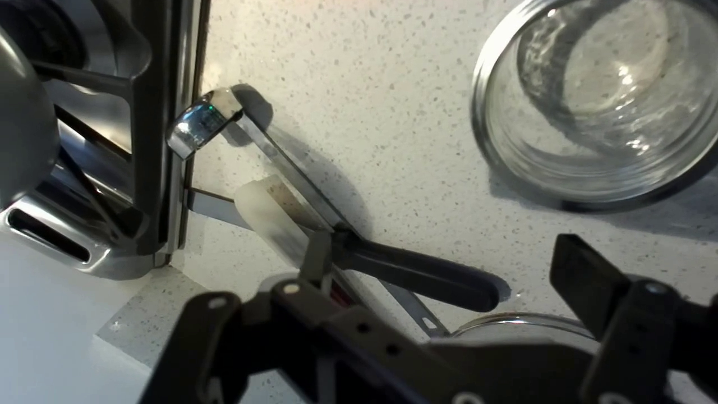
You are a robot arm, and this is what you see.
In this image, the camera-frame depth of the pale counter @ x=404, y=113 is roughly 25.2 centimeters.
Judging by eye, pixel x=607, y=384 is 7.2 centimeters from the camera.
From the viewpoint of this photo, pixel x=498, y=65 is 20.9 centimeters away.
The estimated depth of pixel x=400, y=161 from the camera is 27.5 centimeters.
